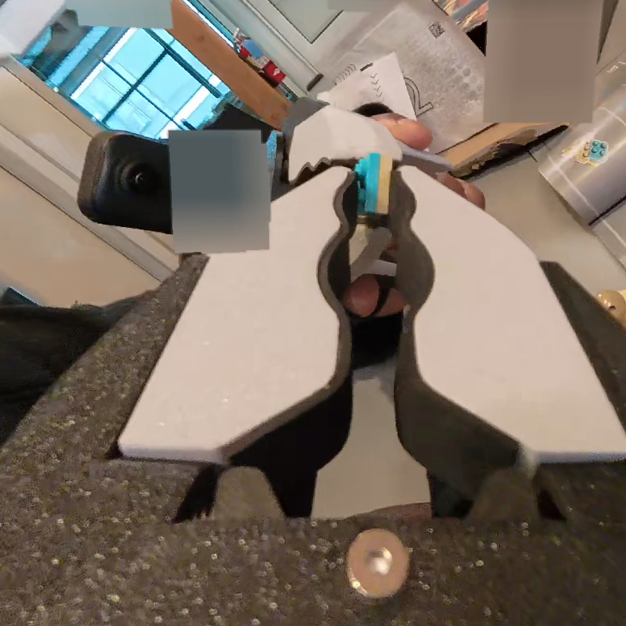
* **estimated depth of pixel (531, 327):** 0.080 m
* **deeper of pixel (233, 541) and pixel (62, 273):** Pixel (62, 273)
* **farther from camera (pixel (55, 308) vs pixel (182, 551)):** Pixel (55, 308)
* **pixel (175, 431) z-depth:** 0.072 m
